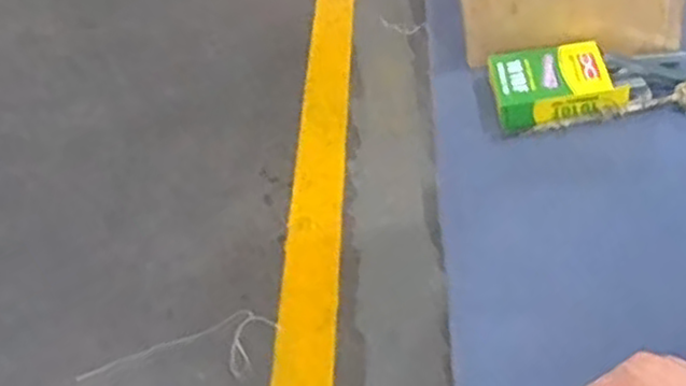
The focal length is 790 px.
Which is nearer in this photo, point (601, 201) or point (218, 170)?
point (601, 201)

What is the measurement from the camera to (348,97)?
1.91 meters

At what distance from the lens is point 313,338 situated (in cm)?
152.8

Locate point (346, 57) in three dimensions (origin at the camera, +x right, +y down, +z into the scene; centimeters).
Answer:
(1.0, -34.1, 198.7)

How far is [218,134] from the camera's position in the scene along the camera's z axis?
1920 mm

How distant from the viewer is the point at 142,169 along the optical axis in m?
1.94

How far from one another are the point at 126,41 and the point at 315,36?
1.838 ft

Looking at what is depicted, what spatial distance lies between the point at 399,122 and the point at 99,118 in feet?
2.40

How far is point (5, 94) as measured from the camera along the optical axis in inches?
84.76

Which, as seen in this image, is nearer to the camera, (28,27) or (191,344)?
(191,344)

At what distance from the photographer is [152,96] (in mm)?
2080

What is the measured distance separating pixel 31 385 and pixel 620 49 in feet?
4.23

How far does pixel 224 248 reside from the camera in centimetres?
171.7

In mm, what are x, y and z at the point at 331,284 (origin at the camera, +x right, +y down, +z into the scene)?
(-17, 176, 1595)

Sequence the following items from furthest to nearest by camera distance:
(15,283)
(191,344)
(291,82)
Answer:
(291,82), (15,283), (191,344)

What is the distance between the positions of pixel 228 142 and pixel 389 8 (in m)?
0.56

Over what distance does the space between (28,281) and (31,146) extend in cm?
37.4

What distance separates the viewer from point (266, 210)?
5.748 feet

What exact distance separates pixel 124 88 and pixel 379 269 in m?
0.89

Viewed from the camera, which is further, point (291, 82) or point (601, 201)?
point (291, 82)

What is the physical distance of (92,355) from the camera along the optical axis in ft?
5.37

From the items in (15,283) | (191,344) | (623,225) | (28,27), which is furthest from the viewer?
(28,27)

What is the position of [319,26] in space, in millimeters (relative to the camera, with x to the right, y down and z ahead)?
(-60, -437, 2077)
